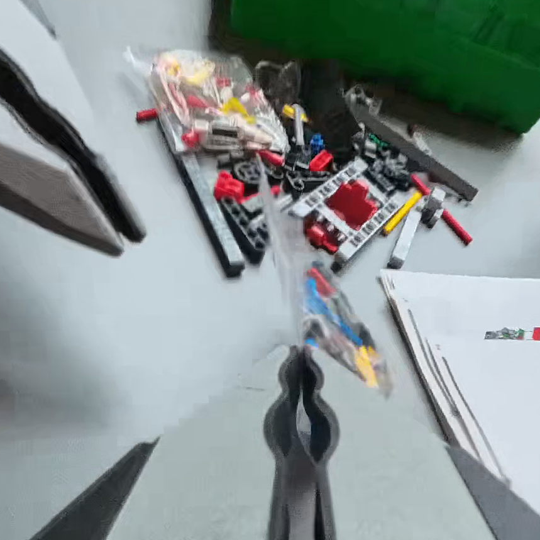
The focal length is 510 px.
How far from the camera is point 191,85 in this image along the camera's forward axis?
33.1cm

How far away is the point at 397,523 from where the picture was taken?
70 millimetres

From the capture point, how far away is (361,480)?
0.080m

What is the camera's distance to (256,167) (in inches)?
12.23

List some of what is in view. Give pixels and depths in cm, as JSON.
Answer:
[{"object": "green bin", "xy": [385, 11], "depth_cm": 41.3}]

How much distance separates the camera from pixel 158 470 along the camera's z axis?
3.33 inches

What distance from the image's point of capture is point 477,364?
0.838 feet

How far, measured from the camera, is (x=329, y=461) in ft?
0.288
